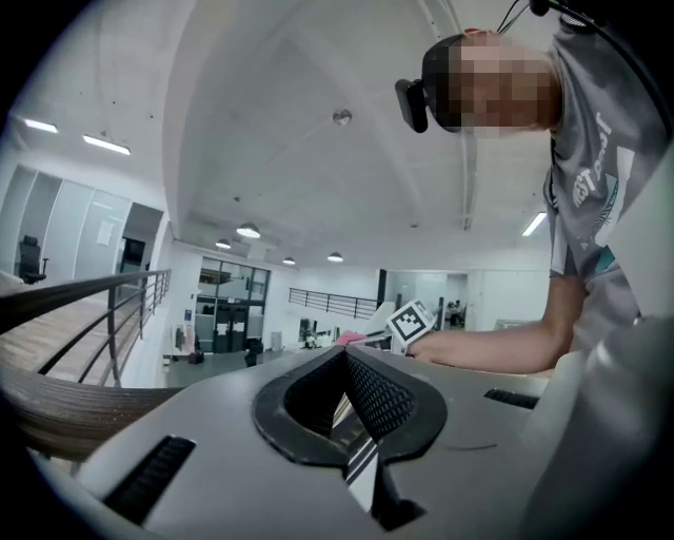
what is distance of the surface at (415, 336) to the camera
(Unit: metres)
About 0.293 metres.

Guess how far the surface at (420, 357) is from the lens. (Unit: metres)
About 0.285 metres.

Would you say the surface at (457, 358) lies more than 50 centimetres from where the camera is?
No.

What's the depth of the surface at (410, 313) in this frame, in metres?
About 0.317 metres.

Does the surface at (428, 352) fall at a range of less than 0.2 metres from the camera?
No.

